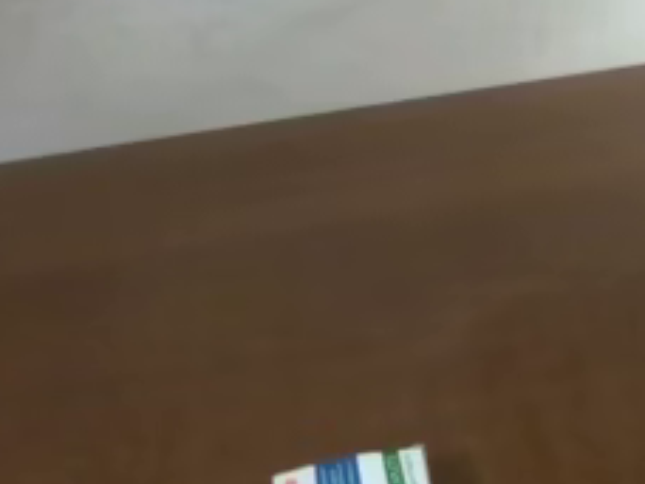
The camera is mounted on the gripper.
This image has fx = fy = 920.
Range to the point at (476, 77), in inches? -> Somewhere near 23.9 in.
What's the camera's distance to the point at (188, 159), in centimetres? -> The depth is 59.3 cm.
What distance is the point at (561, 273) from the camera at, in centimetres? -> 42.0 cm, roughly.
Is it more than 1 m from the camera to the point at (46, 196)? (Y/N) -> N
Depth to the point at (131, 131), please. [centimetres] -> Maybe 62.2 cm.
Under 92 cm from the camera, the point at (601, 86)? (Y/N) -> Y
